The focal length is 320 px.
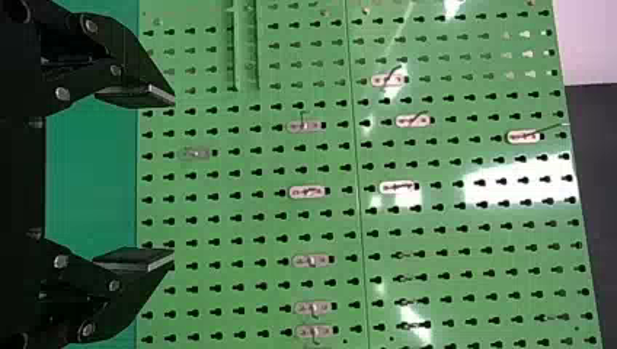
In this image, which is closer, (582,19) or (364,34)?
(364,34)

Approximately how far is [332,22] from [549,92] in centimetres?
58.4

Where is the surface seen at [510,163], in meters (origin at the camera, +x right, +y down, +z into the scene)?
(0.505, -0.032, 0.778)

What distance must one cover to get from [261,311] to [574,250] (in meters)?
0.774

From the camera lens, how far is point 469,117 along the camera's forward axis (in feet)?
2.642

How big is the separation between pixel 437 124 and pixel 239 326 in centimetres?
69.2

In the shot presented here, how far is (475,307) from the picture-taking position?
0.743m

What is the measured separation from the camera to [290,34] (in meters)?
0.812

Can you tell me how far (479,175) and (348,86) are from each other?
39.4 centimetres

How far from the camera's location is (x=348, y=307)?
2.444 ft

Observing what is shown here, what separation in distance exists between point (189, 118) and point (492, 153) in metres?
0.766

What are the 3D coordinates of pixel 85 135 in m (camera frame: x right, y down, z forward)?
(-0.583, -0.107, 0.816)

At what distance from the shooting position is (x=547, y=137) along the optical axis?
783 mm

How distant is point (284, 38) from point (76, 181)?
0.652 metres

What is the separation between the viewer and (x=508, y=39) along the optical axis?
2.657ft

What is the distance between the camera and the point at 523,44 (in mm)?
808

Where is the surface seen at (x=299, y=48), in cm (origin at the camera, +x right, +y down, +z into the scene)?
(-2.2, -33.0, 80.7)

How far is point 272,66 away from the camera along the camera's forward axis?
0.808m

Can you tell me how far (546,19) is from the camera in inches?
32.07
